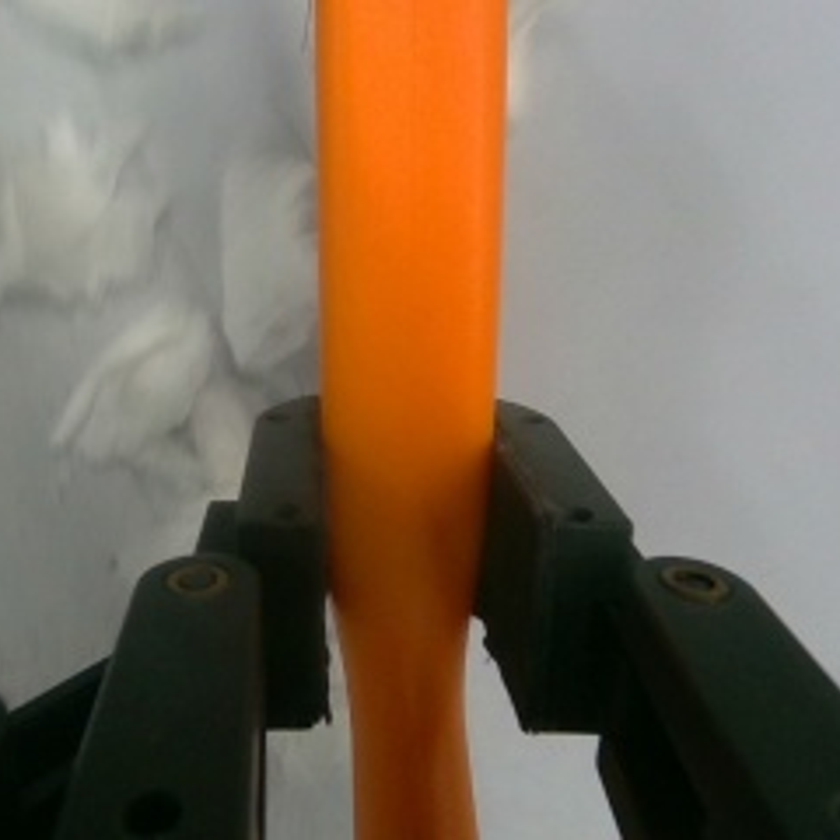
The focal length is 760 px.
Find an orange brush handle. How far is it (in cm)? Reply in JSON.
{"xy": [411, 54], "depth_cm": 8.0}
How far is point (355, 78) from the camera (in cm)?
8.2
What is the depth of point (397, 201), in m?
0.08
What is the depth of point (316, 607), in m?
0.08
